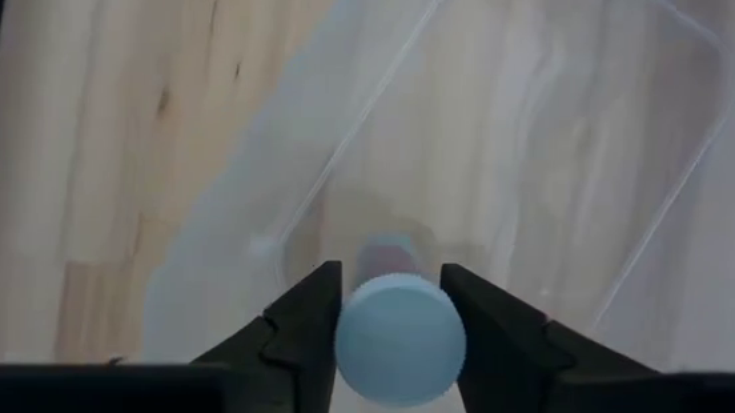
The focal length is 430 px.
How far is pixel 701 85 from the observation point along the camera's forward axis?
0.17 m

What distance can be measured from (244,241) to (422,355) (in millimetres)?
95

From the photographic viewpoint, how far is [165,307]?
0.15 metres

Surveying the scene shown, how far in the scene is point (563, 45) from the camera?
163 millimetres

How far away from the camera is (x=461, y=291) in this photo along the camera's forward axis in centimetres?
8.9

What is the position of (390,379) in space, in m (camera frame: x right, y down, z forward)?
(0.004, 0.031, 0.077)

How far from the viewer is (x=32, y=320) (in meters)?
0.15

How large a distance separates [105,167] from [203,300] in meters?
0.06

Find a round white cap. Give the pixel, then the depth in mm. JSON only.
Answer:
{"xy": [400, 339], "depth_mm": 78}

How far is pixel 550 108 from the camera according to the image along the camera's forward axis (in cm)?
16.2

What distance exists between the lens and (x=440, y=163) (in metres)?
0.16

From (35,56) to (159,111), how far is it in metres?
0.05

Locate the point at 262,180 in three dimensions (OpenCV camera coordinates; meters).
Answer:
(-0.038, -0.009, 0.156)

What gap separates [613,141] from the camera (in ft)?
0.53

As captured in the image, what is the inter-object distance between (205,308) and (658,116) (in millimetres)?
183
